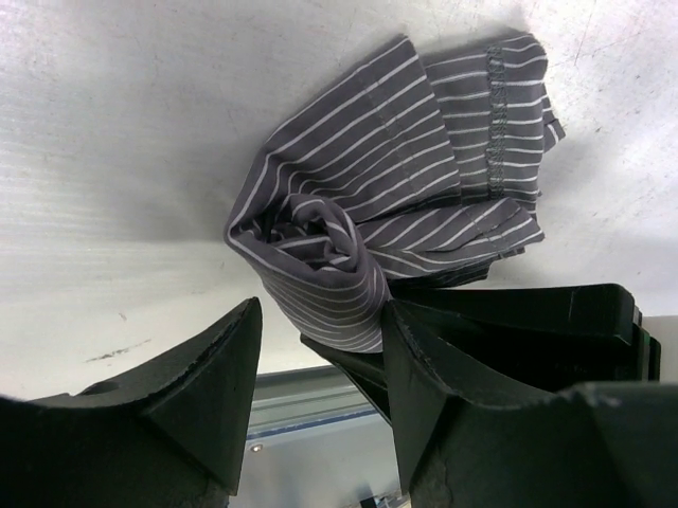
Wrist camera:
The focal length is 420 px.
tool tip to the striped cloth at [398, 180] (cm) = 5.4
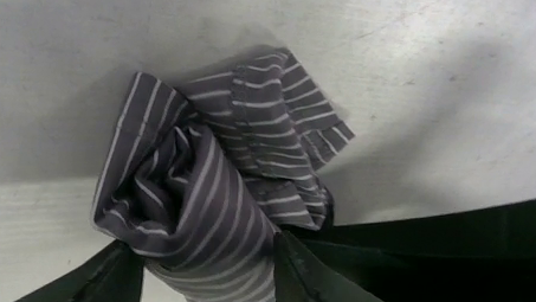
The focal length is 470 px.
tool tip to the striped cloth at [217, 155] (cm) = 2.7
